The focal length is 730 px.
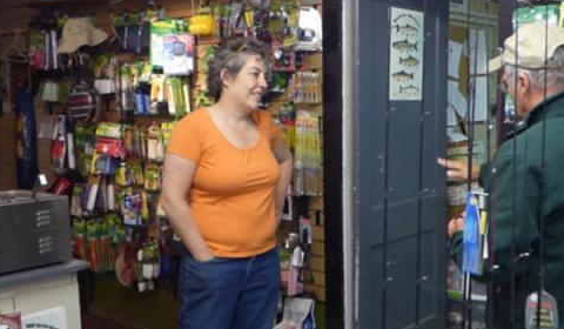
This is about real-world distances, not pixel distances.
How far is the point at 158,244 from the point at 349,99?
166 cm

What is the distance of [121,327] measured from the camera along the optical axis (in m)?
5.05

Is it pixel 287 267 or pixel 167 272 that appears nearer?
pixel 287 267

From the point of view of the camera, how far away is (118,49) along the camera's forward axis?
4706 mm

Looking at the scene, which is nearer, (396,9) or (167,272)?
(396,9)

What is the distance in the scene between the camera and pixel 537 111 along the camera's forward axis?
1.92 meters

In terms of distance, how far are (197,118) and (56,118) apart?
8.94ft

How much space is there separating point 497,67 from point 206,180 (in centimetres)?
114

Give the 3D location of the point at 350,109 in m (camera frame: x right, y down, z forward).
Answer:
(0.35, -0.27, 3.65)

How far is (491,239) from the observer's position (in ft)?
5.88

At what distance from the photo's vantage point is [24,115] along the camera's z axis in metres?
5.54

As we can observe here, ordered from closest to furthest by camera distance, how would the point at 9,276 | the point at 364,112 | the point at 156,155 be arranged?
the point at 9,276 < the point at 364,112 < the point at 156,155

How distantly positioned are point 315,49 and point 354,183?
70cm

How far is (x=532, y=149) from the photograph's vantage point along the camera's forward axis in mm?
1847

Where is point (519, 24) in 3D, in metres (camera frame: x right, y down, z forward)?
(0.93, -0.55, 2.75)

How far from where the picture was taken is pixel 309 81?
12.2 ft

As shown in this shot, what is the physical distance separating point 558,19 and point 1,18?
4.69 meters

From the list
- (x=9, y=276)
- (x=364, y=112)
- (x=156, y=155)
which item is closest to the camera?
(x=9, y=276)

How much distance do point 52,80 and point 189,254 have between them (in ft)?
9.38

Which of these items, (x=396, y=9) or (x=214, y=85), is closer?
(x=214, y=85)

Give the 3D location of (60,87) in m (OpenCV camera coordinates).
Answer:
(-1.47, -0.52, 5.13)

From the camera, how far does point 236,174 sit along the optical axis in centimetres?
272

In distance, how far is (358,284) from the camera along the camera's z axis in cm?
372
